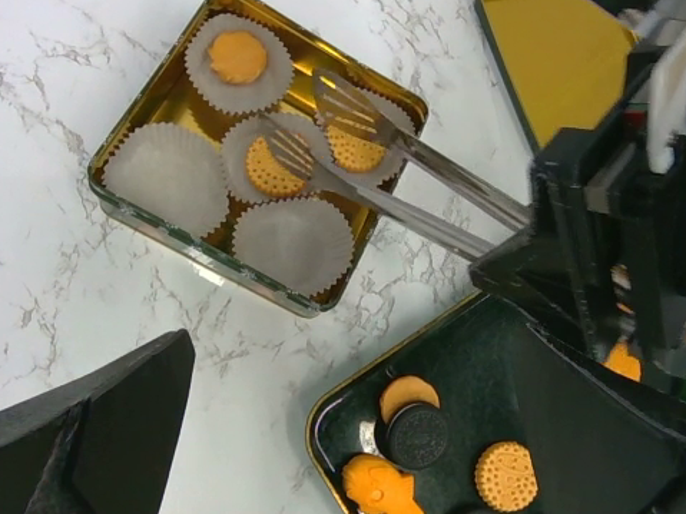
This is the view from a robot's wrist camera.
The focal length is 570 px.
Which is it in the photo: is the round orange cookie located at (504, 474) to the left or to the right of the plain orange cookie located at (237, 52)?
right
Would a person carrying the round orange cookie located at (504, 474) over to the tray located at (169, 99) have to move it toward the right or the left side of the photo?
left
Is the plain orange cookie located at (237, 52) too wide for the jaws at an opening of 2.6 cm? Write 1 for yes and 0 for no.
1
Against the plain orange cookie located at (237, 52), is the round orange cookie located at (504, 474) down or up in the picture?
down
